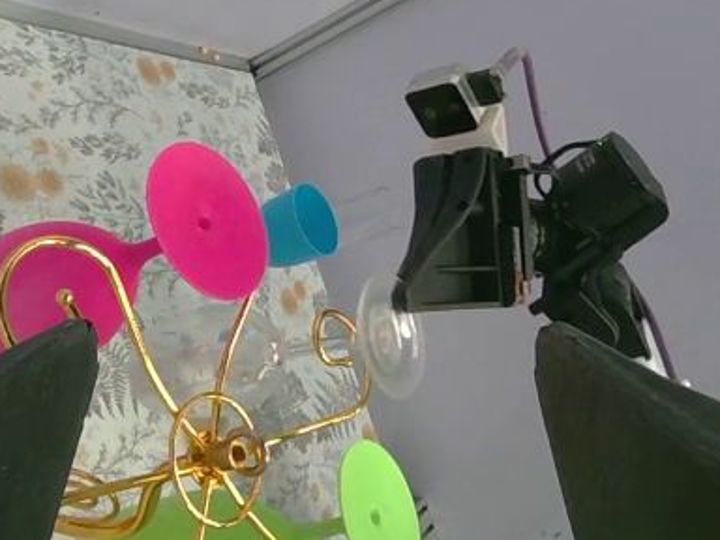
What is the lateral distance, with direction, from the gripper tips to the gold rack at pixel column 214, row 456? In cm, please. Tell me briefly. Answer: Roughly 4.5 cm left.
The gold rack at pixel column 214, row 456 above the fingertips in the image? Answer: No.
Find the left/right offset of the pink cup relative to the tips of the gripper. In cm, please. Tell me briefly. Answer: About 5.2 cm left.
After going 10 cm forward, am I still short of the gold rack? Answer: No.
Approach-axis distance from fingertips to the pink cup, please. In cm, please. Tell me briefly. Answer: 13.8 cm more.
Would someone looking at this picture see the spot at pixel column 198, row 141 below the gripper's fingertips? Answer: No.
